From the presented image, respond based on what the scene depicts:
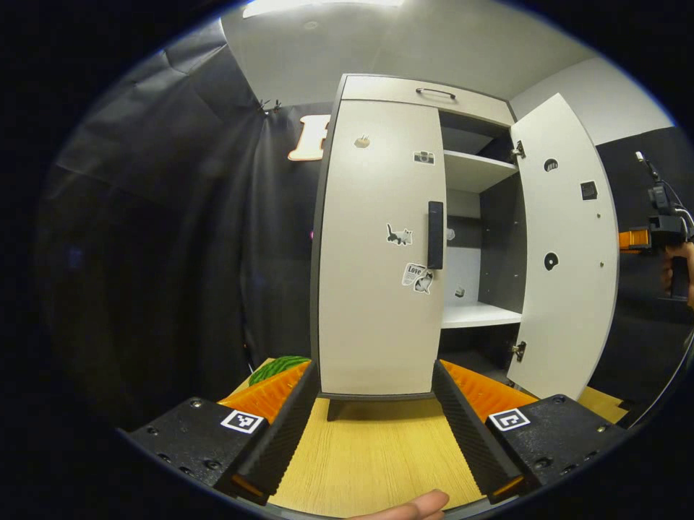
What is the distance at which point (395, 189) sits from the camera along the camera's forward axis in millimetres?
430

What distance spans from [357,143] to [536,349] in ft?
2.161

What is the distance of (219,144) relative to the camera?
0.603m

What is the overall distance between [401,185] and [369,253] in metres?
0.169

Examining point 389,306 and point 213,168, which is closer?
point 389,306

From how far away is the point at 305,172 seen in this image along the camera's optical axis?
864 mm

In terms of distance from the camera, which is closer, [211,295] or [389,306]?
[389,306]

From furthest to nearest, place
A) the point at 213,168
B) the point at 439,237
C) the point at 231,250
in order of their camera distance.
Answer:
the point at 231,250 > the point at 213,168 > the point at 439,237

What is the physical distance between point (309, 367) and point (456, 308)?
0.590 m

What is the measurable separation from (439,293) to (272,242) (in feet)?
2.244

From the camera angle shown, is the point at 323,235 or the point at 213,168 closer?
the point at 323,235

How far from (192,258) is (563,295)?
92.8cm

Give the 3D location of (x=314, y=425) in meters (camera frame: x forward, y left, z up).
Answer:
(0.461, 0.103, -0.495)

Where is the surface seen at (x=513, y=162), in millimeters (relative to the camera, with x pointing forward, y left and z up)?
(449, -436, 306)

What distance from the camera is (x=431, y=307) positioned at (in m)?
0.429

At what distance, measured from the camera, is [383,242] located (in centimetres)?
43.1

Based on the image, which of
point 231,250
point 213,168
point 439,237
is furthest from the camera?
point 231,250

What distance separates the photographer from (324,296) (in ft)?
1.444

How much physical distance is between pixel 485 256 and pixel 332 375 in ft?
2.050

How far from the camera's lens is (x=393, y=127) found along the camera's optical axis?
435 millimetres

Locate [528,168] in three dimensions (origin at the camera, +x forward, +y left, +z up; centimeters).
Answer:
(38.7, -42.5, 25.7)

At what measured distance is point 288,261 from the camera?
89.0cm

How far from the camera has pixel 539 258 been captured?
37.9 cm
